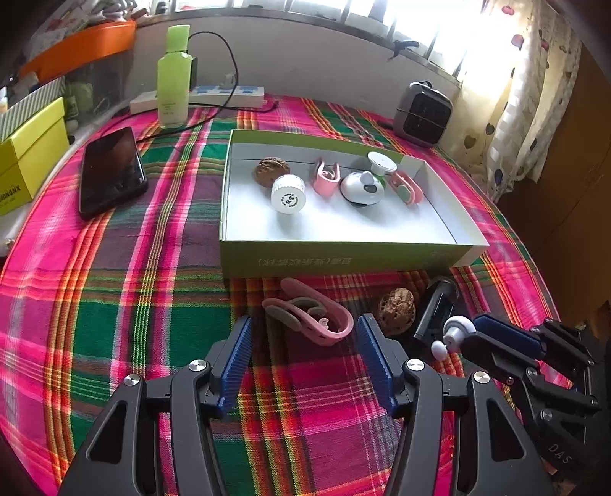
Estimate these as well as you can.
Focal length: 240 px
Q: What width must the gripper clear to close on the white cap at x=288, y=194?
A) 2.6 centimeters B) 4.3 centimeters
A: A) 2.6 centimeters
Q: Checking: how far is the power strip at x=225, y=94 from my camera right now?
A) 16.3 centimeters B) 31.0 centimeters
A: B) 31.0 centimeters
Q: In terms of depth, which comes first from the camera: the black phone at x=111, y=172 or the pink clip at x=309, y=317?
A) the black phone B) the pink clip
A: B) the pink clip
Q: What's the distance to the white cap at x=288, y=194 from the camera position?
A) 62.4 centimeters B) 119.3 centimeters C) 32.7 centimeters D) 17.1 centimeters
A: D) 17.1 centimeters
Q: Which is farther from the spot the photo was taken from, the walnut at x=272, y=172 or the green-sided white box at x=344, y=261?
A) the green-sided white box B) the walnut
A: B) the walnut
